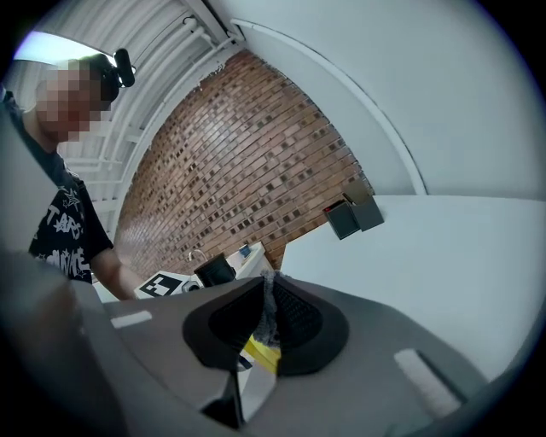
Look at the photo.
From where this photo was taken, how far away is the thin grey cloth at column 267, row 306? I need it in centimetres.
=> 9.4 centimeters
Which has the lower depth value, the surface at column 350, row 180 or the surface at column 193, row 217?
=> The surface at column 350, row 180
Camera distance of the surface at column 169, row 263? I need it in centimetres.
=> 123.7 centimeters
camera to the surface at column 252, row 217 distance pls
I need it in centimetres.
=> 88.1 centimeters
